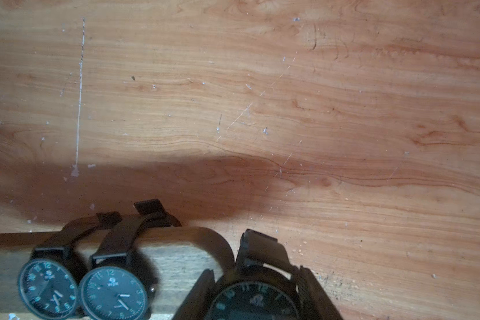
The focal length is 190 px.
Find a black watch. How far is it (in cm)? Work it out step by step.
Location: (254, 311)
Edges: (213, 287), (296, 287)
Span in the image = 296 - 213 = 83 px
Real span: about 3.3 cm
Depth = focal length * real span / span in the image = 190 * 3.3 / 83 = 7.6 cm
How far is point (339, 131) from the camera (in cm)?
19.8
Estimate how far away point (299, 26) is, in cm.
21.0
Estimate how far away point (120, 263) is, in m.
0.114
